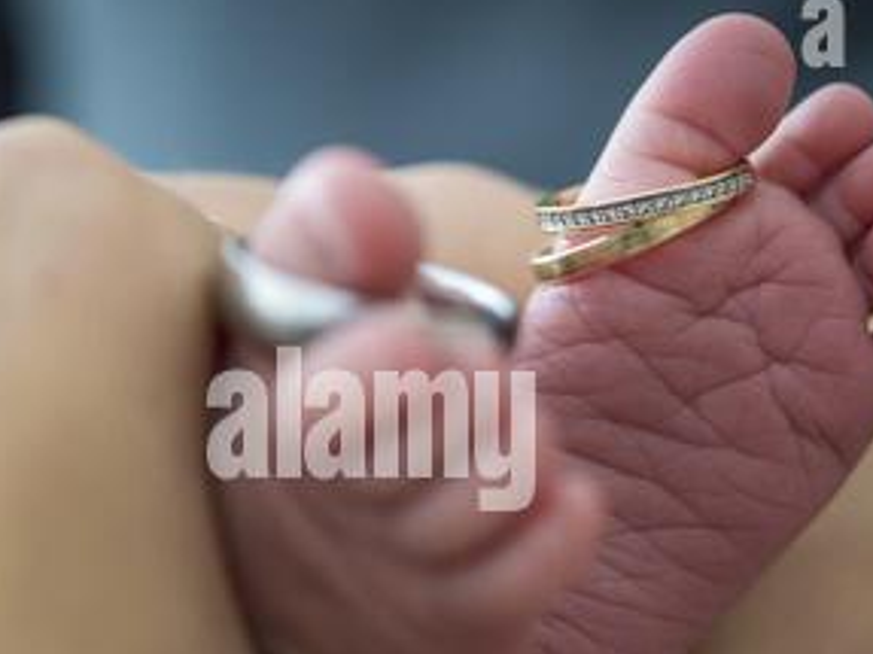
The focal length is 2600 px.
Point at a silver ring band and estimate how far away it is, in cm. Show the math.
Position in the image: (333, 305)
Opposite edges: (220, 296), (515, 305)
Span in the image = sqrt((515 - 220)**2 + (305 - 296)**2) = 295 px
True span ~ 2.1 cm
Distance from the camera = focal length * true span / span in the image = 2600 * 2.1 / 295 = 18.5 cm
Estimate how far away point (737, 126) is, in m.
0.218
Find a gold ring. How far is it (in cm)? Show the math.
Position in the image: (640, 205)
Opposite edges: (536, 220), (752, 180)
Span in the image = sqrt((752 - 536)**2 + (220 - 180)**2) = 220 px
True span ~ 1.8 cm
Distance from the camera = focal length * true span / span in the image = 2600 * 1.8 / 220 = 21.3 cm
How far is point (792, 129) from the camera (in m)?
0.225
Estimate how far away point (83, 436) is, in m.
0.184
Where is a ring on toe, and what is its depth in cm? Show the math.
Position in the image: (631, 223)
Opposite edges: (533, 257), (755, 177)
Span in the image = sqrt((755 - 533)**2 + (257 - 177)**2) = 236 px
True span ~ 2.0 cm
Distance from the camera = focal length * true span / span in the image = 2600 * 2.0 / 236 = 22.0 cm
